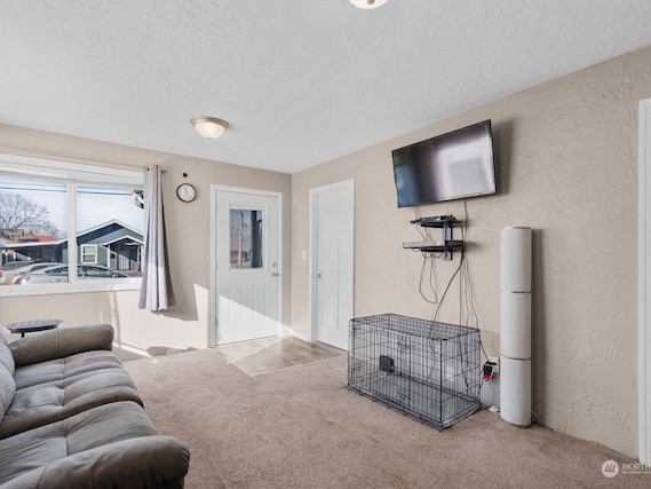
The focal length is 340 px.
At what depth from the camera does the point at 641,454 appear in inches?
78.6

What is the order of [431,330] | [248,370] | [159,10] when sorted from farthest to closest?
[248,370] → [431,330] → [159,10]

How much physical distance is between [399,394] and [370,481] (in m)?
1.14

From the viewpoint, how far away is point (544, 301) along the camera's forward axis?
2.45 metres

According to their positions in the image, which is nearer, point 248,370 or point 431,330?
point 431,330

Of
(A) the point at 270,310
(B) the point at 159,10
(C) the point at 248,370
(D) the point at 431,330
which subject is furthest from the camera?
(A) the point at 270,310

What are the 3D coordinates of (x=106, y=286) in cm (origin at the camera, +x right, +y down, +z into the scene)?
(-238, 46, 370)

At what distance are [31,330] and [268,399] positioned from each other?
6.49 ft

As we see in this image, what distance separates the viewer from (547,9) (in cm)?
171

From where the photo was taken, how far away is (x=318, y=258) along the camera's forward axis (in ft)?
15.4

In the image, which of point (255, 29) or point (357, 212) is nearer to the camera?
point (255, 29)

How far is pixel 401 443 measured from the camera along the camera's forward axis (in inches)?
86.3

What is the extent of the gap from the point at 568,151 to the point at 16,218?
15.5 ft

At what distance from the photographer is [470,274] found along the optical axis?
2.89 metres

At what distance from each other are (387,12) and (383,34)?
0.18m

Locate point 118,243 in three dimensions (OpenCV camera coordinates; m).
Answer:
(-2.34, -0.01, 3.85)

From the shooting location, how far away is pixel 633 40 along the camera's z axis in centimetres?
196

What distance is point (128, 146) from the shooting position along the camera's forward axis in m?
3.79

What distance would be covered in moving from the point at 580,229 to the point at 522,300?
1.93ft

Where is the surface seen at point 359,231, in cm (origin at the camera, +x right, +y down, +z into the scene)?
(39, -14, 399)

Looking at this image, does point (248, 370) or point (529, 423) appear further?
point (248, 370)

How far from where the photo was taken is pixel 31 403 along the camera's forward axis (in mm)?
1692

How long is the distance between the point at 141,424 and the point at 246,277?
329cm
